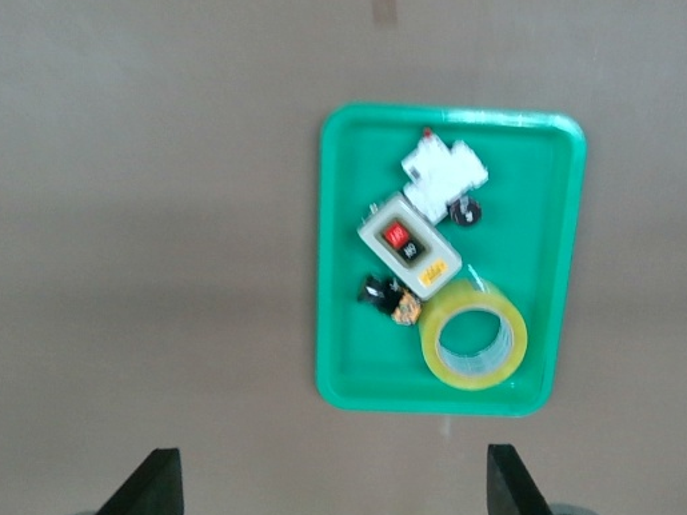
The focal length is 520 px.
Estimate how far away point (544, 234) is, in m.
0.555
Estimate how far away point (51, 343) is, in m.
0.594
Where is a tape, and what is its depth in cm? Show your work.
Pixel: (486, 368)
Endpoints: (432, 298), (510, 376)
Size in the image = √((510 - 432)² + (376 - 298)²) = 110 px
Actual size ≈ 11.9 cm
Distance from the camera = focal length · actual size / size in the image = 520 · 11.9 / 110 = 56.3 cm
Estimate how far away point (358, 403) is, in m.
0.582
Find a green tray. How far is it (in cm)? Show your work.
Pixel: (370, 364)
Endpoints: (439, 412), (455, 110)
Size in the image = √((455 - 439)² + (412 - 110)²) = 302 px
Actual size ≈ 32.9 cm
Distance from the camera = focal length · actual size / size in the image = 520 · 32.9 / 302 = 56.6 cm
